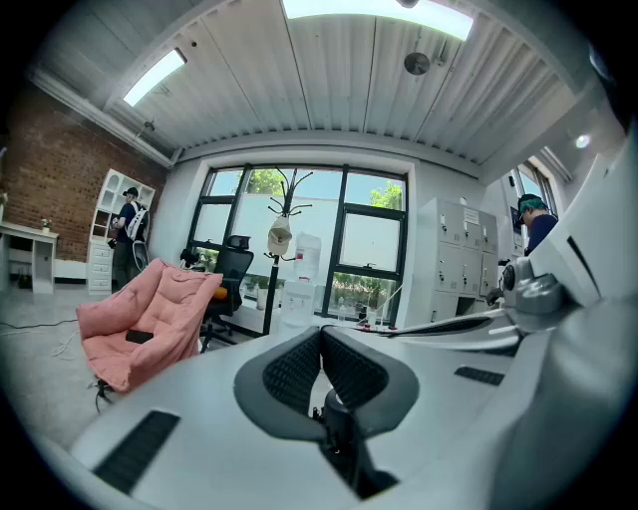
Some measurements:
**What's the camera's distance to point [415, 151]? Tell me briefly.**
In camera coordinates, point [415, 151] has a depth of 62.4 inches.

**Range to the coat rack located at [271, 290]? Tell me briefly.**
The range from the camera to the coat rack located at [271, 290] is 39.1 inches.

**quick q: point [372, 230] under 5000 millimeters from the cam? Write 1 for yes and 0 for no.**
1

